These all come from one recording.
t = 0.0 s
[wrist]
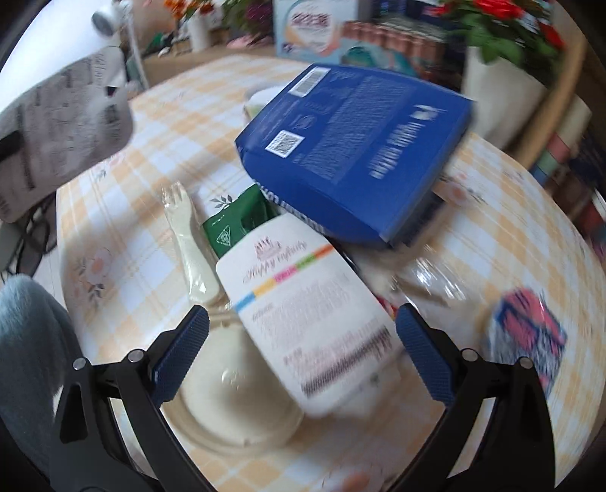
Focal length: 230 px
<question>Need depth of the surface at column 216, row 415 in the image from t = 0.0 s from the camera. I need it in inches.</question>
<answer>Looks like 4.2 inches.</answer>
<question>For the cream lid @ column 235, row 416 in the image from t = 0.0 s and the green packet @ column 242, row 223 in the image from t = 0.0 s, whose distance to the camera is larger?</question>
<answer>The green packet is farther.</answer>
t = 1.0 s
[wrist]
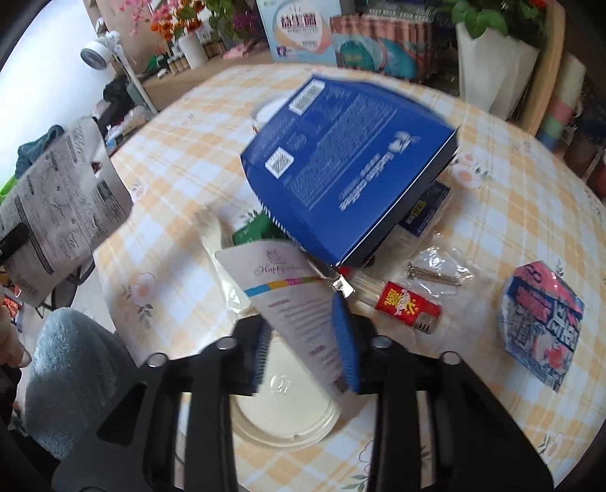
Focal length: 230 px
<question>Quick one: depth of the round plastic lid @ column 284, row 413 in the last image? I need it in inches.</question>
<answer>5.3 inches, roughly.</answer>
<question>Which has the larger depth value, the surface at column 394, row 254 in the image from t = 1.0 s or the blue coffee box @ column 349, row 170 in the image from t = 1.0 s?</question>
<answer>The surface at column 394, row 254 in the image from t = 1.0 s is the farther one.</answer>
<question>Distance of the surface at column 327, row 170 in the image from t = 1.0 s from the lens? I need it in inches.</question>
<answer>I'd say 6.1 inches.</answer>
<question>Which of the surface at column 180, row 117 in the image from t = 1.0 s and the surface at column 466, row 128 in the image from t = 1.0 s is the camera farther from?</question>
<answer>That would be the surface at column 180, row 117 in the image from t = 1.0 s.</answer>
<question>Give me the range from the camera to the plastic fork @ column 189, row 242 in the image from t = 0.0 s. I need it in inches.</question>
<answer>Approximately 6.0 inches.</answer>
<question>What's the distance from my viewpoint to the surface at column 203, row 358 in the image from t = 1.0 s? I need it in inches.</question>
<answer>It's 2.6 inches away.</answer>
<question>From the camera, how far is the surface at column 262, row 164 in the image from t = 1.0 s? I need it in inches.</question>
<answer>About 7.9 inches from the camera.</answer>
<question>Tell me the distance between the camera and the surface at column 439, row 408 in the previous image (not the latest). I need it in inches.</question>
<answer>Around 4.3 inches.</answer>
